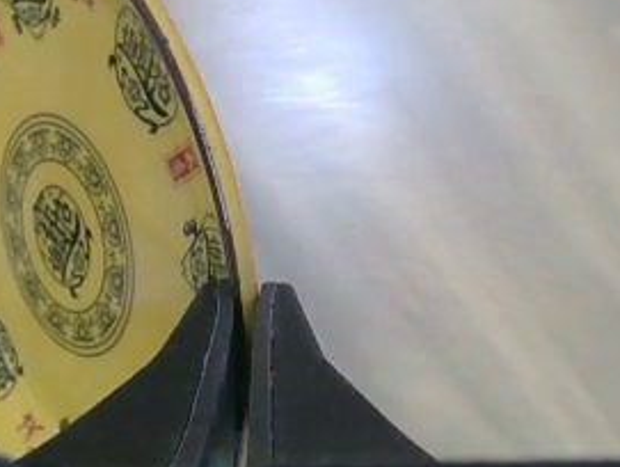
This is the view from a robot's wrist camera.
What's the z-distance of the surface at x=53, y=410 from the camera, in millimeters? Digits only.
213
Quick one: the surface at x=497, y=337 nearer the lens than the surface at x=204, y=131? Yes or no?
No.
Quick one: depth of the surface at x=435, y=291, in millimeters? Digits only.
336
How far into the scene is the surface at x=136, y=243, counting from the camera, in millimeters? Digits only.
172
